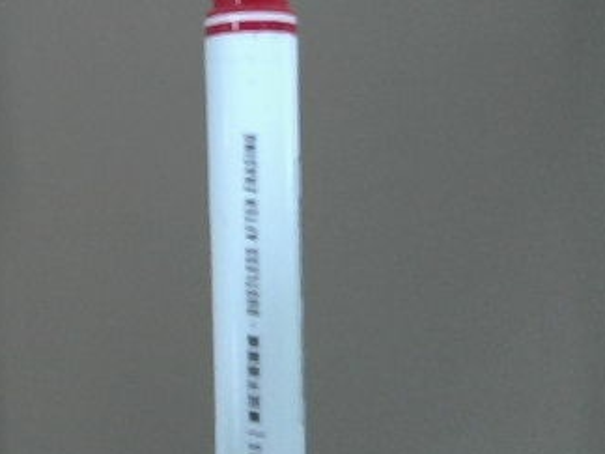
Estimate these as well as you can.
- Would you say the spot at (286,64) lies more than 7.4 centimeters from where the camera is? (yes/no)
- yes
- What's the length of the vector from the spot at (90,376) to the spot at (53,215)? Reply in plain English.
- Straight-line distance, the spot at (90,376) to the spot at (53,215): 5.3 centimeters.
- So how far away from us is the spot at (53,215) in this picture? Use a full sentence.
- In this image, the depth of the spot at (53,215) is roughly 27.1 centimeters.
- Tell me the distance from the viewpoint to the spot at (6,141). Use a full sentence.
- The spot at (6,141) has a depth from the camera of 26.7 centimeters.
- Please report the distance between the lens and the spot at (195,286). Use a full sentence.
- From the viewpoint of this photo, the spot at (195,286) is 28.2 centimeters away.
